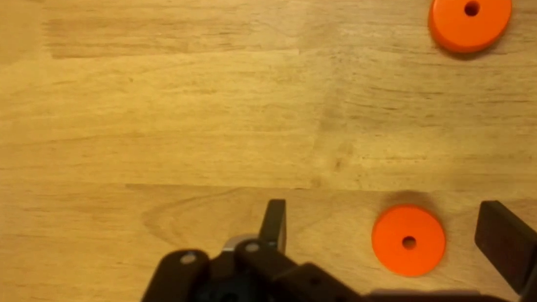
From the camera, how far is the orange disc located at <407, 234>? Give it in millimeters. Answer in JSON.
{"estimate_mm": 180}
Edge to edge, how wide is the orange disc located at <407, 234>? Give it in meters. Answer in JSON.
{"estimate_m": 0.037}
